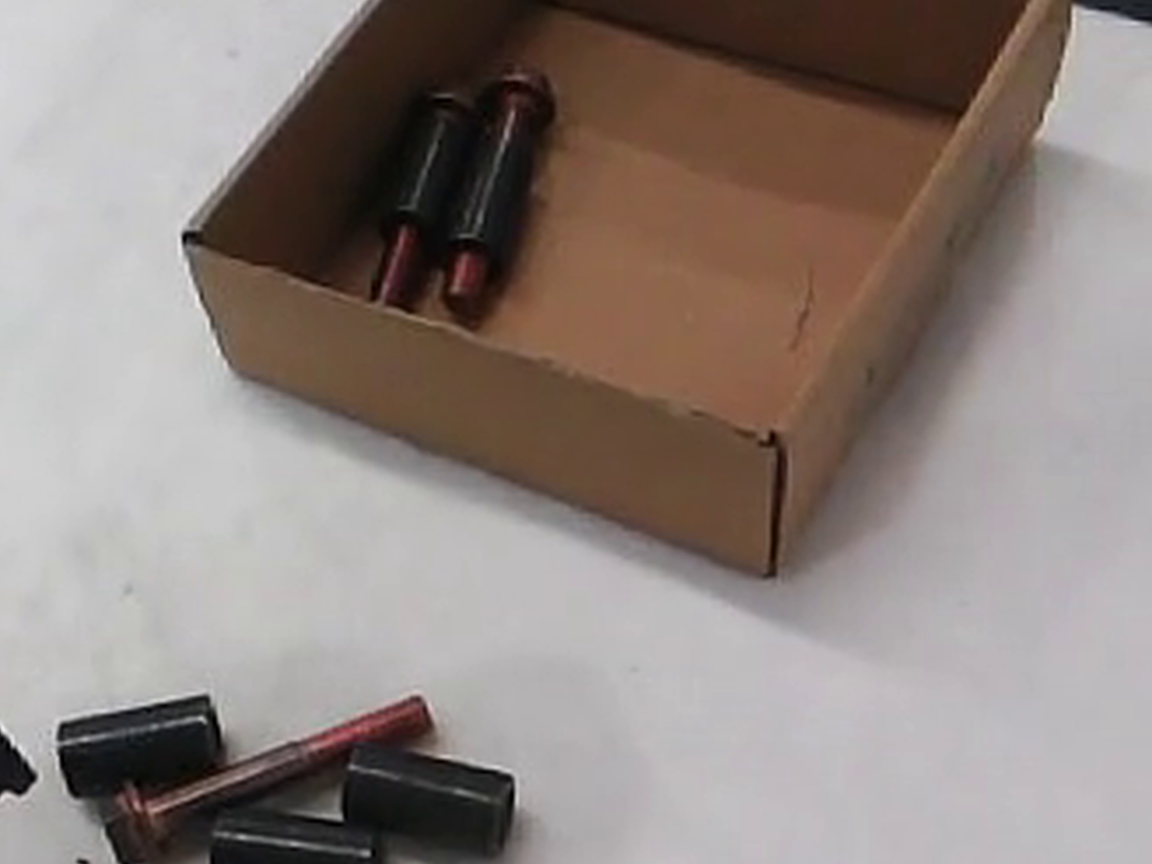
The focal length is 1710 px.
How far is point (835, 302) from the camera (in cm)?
40.2
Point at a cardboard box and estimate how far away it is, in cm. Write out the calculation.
Location: (929, 229)
Edge pixels: (332, 45), (942, 284)
Apparent size = √((942 - 332)² + (284 - 45)²) = 655 px
True size ≈ 14.9 cm
Distance from the camera = focal length · true size / apparent size = 1710 · 14.9 / 655 = 38.9 cm
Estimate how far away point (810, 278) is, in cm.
40.7
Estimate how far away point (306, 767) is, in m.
0.36
